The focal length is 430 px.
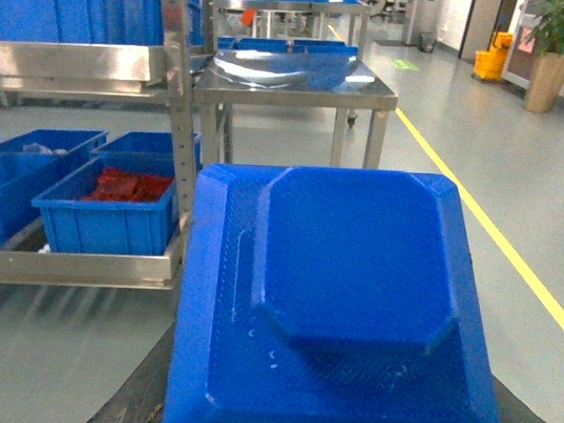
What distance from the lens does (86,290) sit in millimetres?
1568

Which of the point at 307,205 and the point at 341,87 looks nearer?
the point at 307,205

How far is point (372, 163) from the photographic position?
1235mm

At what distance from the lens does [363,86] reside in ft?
4.05

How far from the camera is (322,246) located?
0.205 feet

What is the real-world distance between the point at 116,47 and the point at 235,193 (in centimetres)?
93.7

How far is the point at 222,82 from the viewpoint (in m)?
1.20

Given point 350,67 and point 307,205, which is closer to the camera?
point 307,205

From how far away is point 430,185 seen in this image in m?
0.07

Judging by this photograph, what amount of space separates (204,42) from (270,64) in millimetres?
340

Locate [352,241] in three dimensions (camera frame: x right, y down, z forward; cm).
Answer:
(1.0, 0.5, 6.3)

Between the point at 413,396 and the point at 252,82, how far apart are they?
1.22 m

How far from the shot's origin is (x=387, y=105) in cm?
115.3

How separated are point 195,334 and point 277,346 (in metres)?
0.01

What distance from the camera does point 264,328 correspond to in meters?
0.06

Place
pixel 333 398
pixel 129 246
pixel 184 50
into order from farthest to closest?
pixel 129 246, pixel 184 50, pixel 333 398

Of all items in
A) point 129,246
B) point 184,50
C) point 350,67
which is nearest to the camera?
point 184,50

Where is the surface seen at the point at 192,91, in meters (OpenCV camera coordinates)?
(-0.236, -0.316, 1.121)

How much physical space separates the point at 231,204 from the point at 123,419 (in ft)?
0.12

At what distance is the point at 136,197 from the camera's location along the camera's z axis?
4.525 feet

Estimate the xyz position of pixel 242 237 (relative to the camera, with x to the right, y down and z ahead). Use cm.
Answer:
(-0.6, 0.4, 6.6)

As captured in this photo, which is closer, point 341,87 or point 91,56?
point 91,56

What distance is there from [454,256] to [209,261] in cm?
3.7
